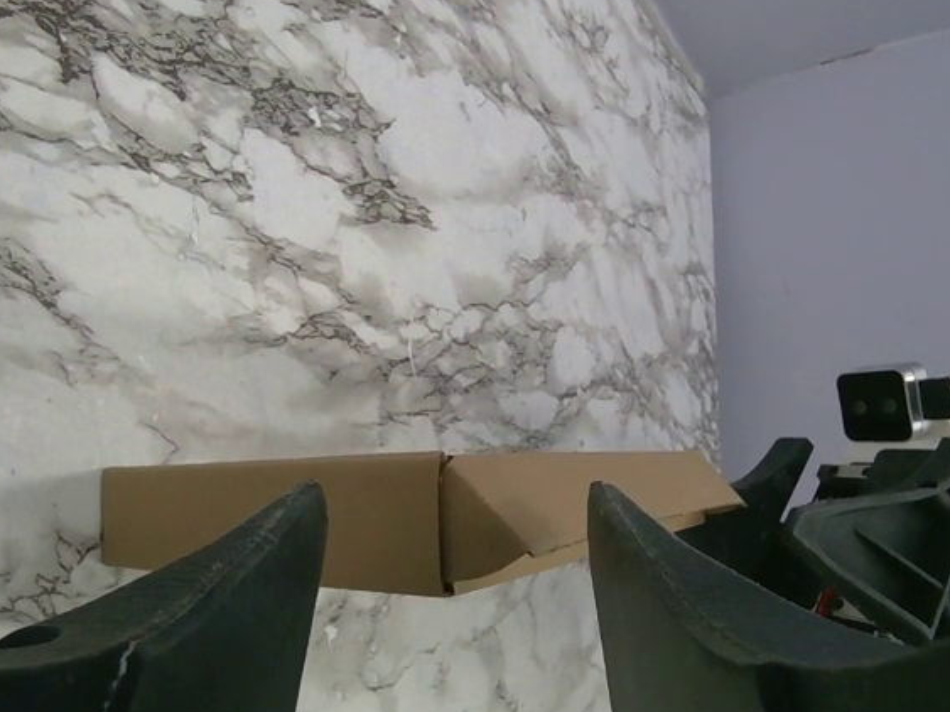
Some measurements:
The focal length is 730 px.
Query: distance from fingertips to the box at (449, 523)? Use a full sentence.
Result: The straight-line distance between the gripper tips and the box at (449, 523) is 0.5 inches.
